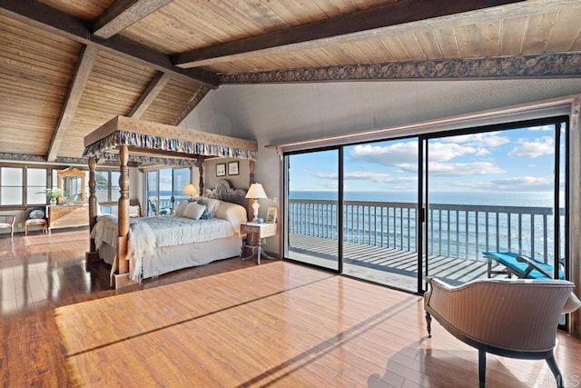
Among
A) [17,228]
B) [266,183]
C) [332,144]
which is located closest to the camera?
[332,144]

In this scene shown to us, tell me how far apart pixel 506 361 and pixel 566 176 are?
181 centimetres

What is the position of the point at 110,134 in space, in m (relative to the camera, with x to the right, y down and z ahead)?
(-2.63, -0.87, 3.87)

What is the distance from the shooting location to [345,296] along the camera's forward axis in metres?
3.38

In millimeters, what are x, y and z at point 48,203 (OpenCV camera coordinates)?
(-7874, 325, 8633)

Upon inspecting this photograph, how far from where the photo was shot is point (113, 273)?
12.2 feet

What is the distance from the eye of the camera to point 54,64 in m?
4.88

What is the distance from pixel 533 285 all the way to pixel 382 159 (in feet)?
11.1

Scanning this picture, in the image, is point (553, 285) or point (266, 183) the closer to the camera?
point (553, 285)

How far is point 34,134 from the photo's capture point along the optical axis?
7.05 meters

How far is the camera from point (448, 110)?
10.4 ft

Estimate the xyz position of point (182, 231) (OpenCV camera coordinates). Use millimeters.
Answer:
(-1820, 624, 4449)

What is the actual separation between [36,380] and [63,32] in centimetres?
405

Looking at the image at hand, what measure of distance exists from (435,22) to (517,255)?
2.62 m

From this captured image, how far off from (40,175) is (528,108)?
39.5 feet

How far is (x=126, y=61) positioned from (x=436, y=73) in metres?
5.61

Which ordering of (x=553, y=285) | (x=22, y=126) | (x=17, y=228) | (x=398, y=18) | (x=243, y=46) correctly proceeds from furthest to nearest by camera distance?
(x=17, y=228)
(x=22, y=126)
(x=243, y=46)
(x=398, y=18)
(x=553, y=285)

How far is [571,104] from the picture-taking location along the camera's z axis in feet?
7.82

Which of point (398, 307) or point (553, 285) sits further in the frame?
point (398, 307)

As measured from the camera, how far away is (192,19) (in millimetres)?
3227

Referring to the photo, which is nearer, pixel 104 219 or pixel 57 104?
pixel 104 219

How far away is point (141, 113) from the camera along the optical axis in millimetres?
6828

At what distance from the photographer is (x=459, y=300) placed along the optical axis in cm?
192
